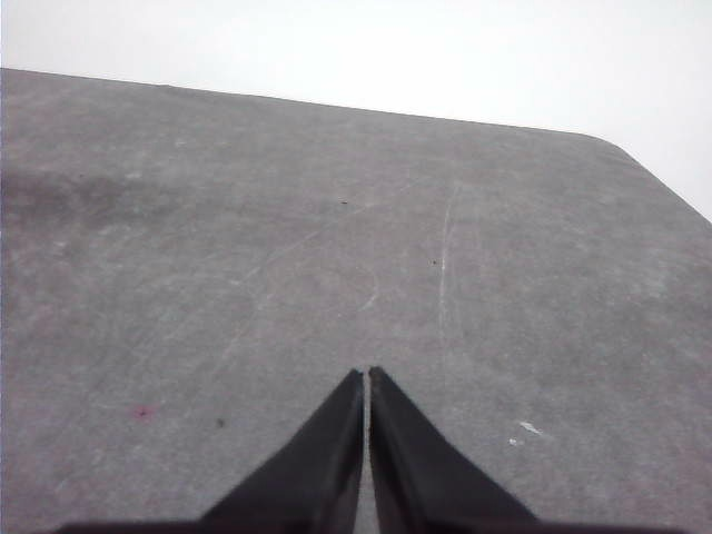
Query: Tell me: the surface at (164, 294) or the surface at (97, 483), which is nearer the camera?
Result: the surface at (97, 483)
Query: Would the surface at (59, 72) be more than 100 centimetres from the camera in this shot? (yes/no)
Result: no
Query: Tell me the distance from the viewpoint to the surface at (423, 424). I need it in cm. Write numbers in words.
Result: ten centimetres
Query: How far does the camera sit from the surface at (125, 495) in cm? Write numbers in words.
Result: twenty-one centimetres
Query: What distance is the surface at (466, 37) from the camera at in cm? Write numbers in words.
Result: sixty-four centimetres
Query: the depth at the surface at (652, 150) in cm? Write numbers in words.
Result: seventy-three centimetres
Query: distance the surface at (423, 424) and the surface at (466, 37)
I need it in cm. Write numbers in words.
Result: sixty-four centimetres
